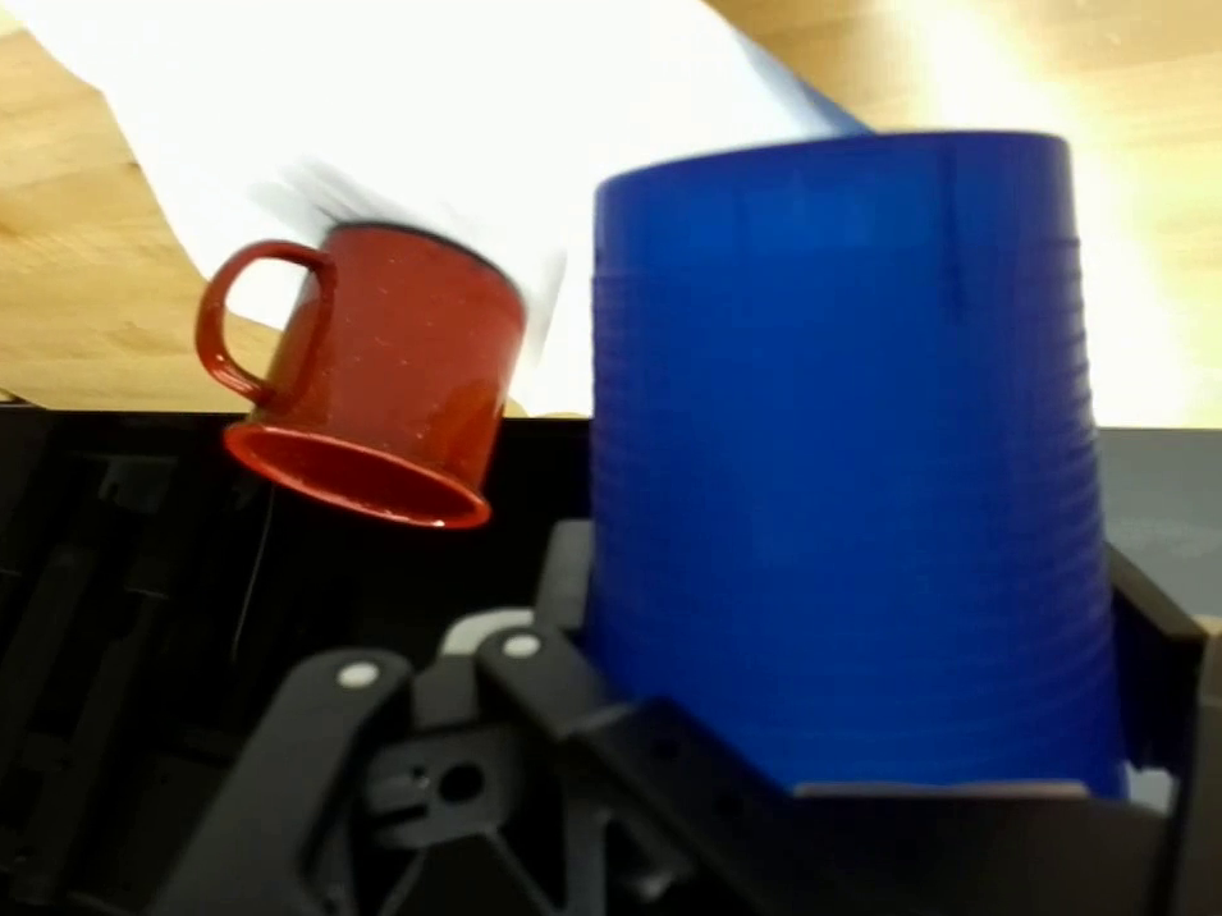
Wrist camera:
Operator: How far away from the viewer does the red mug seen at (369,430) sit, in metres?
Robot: 0.288 metres
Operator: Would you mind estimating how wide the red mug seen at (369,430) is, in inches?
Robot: 3.9 inches
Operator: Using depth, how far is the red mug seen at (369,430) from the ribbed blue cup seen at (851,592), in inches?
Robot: 8.4 inches
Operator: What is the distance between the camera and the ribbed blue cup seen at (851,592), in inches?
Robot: 4.2 inches
